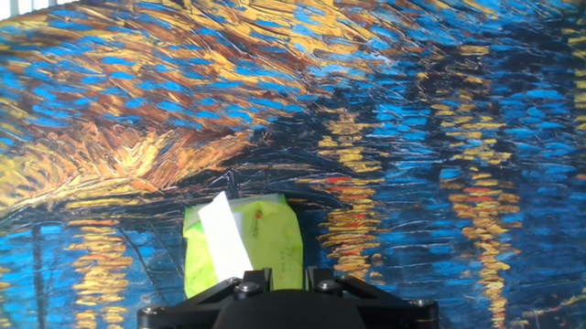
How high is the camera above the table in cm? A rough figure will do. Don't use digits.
forty-two centimetres
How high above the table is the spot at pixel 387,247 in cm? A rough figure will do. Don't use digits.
zero centimetres
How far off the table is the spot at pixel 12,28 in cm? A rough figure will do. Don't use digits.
two centimetres
